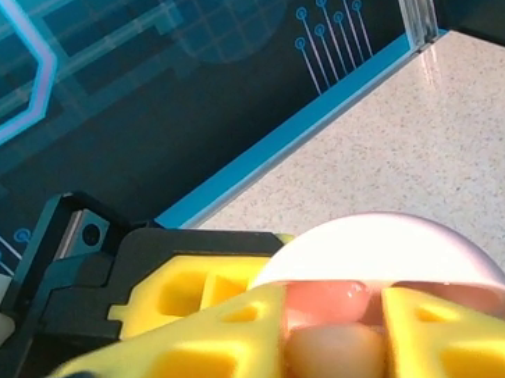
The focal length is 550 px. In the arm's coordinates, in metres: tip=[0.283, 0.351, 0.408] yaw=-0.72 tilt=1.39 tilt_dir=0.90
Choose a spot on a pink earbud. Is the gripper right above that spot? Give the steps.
Pink earbud: at (341, 364)
Spot straight below the gripper: (336, 314)
Gap right in the picture ≈ 0.001 m
Gap up in the picture ≈ -0.011 m
Picture right, in the arm's axes = (cos(yaw), sin(yaw)) = (cos(-0.72), sin(-0.72)) = (0.752, -0.659)
Picture up, in the arm's axes = (-sin(yaw), cos(yaw)) = (0.659, 0.752)
Move = gap right × picture right + gap up × picture up = 0.001 × (0.752, -0.659) + (-0.011) × (0.659, 0.752) = (-0.006, -0.009) m
Target = tip + move = (0.283, 0.351) + (-0.006, -0.009) = (0.277, 0.342) m
Distance to move = √((-0.006)² + (-0.009)²) = 0.011 m
Lined up (within 0.02 m)? 0.011 < 0.02, so yes
